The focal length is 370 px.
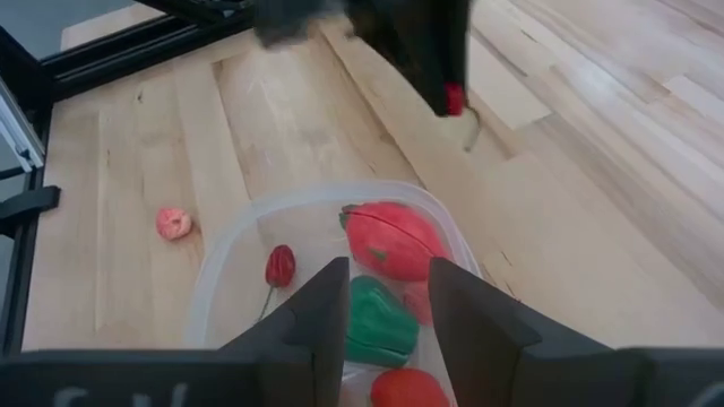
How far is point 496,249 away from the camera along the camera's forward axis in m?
0.259

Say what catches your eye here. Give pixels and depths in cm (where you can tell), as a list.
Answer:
- small red cherry [278, 266]: 25.2 cm
- green pepper [379, 322]: 19.7 cm
- clear round tupperware [236, 254]
- toy [454, 101]

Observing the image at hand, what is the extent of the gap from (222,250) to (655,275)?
0.296m

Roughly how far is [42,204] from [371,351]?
1.143 feet

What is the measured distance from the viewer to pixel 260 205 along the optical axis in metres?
0.310

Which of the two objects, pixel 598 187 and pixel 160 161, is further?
pixel 160 161

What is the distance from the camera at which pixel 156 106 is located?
0.408 m

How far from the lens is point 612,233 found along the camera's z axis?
0.827 feet

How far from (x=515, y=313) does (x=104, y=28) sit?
0.665 m

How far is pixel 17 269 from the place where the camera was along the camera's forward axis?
314 mm

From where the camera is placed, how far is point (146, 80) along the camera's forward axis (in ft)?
1.437

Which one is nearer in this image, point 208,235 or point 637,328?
point 637,328

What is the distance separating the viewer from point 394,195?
0.244 meters

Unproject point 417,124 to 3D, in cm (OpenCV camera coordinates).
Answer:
(5.3, -7.3, 33.3)

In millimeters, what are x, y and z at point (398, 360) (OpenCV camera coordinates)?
(21, 84, 199)

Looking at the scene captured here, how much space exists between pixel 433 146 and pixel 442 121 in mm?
30

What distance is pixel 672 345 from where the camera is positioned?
21.1 centimetres

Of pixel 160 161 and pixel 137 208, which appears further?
pixel 160 161
